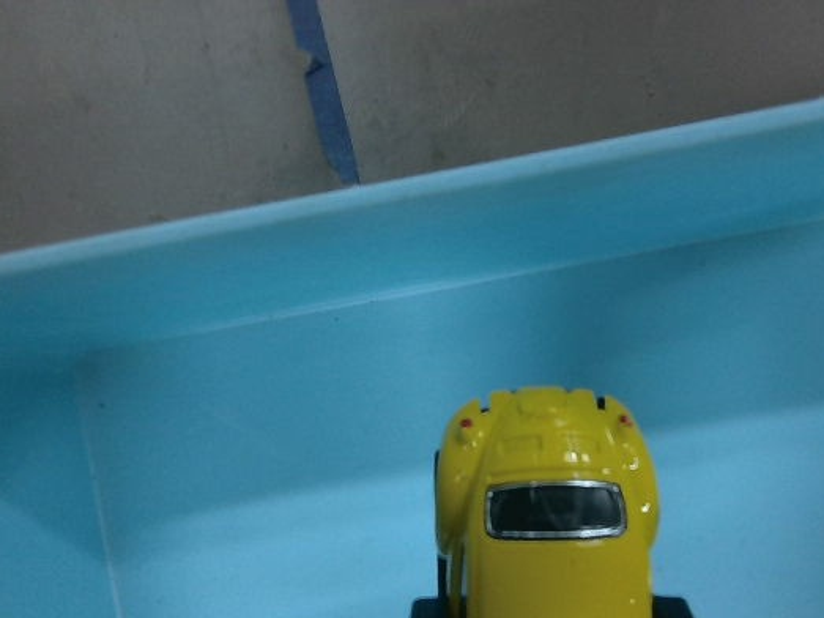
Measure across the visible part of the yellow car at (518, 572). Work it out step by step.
Real span ≈ 4.3 cm
Edges: (441, 572), (649, 572)
Span in pixels = 649 - 441 = 208 px
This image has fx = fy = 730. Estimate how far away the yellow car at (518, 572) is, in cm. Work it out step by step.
Distance = focal length · real span / span in pixels = 730 · 4.3 / 208 = 15.1 cm
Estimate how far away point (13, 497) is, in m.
0.21
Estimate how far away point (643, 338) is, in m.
0.23
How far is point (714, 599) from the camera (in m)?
0.23
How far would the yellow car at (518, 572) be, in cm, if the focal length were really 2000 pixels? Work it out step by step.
Distance = focal length · real span / span in pixels = 2000 · 4.3 / 208 = 41.3 cm
